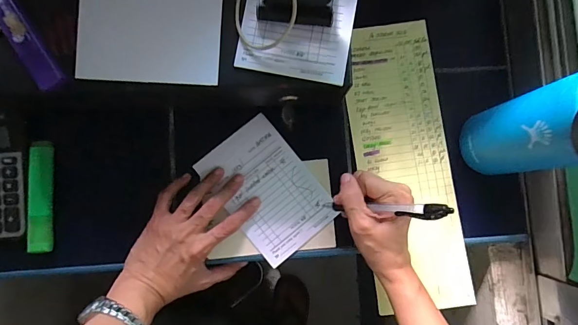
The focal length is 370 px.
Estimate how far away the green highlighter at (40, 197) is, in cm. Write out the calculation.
Edge pixels: (40, 141), (40, 253)
Physical size ≈ 12.0 cm
Size in the image = 253 − 141 = 112 px
Distance from the camera = focal length × physical size ÷ size in the image = 370 × 12.0 ÷ 112 = 39.6 cm
